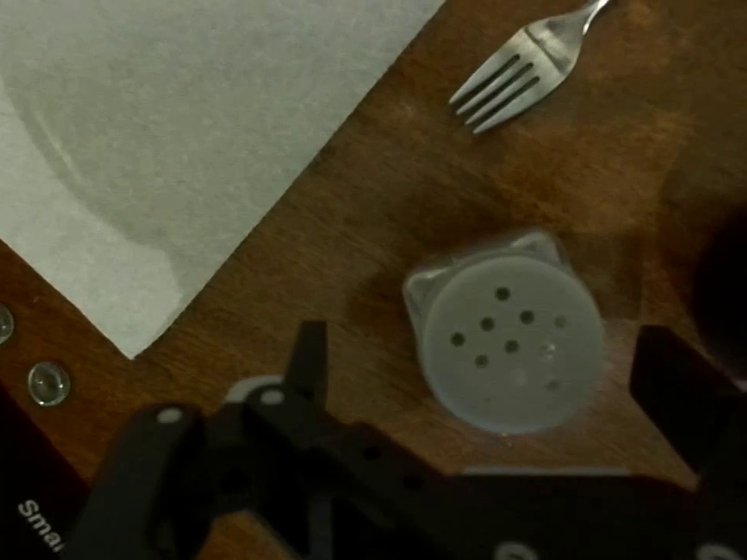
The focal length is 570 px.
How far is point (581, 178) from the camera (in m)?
0.215
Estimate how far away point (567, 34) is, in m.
0.208
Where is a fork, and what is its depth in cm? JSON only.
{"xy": [541, 57], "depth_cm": 20.9}
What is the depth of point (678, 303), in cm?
21.5
